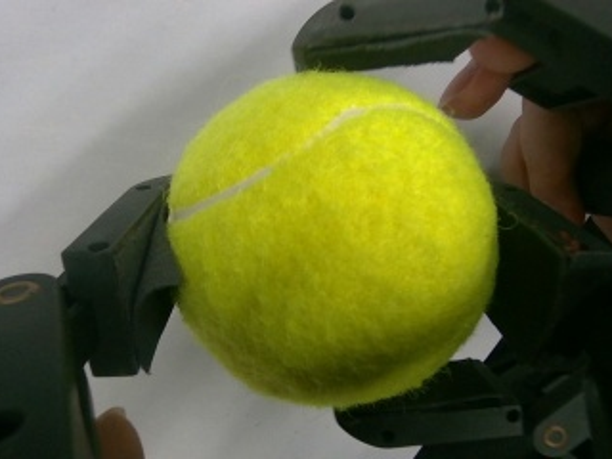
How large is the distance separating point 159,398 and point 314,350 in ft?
0.393

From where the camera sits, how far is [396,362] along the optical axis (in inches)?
2.51

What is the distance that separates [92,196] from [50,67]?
0.046 metres

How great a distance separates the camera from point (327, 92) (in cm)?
6.4

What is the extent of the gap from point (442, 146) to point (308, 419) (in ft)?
0.481

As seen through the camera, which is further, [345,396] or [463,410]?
[463,410]

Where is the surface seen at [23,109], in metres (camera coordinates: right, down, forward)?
(-0.096, -0.041, 0.139)

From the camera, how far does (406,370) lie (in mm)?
66

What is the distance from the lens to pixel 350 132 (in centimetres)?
5.9

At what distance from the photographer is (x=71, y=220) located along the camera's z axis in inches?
5.69

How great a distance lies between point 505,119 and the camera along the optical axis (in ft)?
0.679

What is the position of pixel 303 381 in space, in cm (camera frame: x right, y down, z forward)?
(0.0, 2.3, 6.3)

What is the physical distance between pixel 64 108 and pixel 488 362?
21.5cm

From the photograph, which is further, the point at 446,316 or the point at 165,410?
the point at 165,410

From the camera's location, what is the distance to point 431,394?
3.49 inches

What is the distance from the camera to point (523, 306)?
74 millimetres

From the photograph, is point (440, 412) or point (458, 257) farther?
point (440, 412)

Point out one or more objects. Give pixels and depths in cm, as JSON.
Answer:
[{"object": "tennis ball", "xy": [331, 234], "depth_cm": 5.6}]
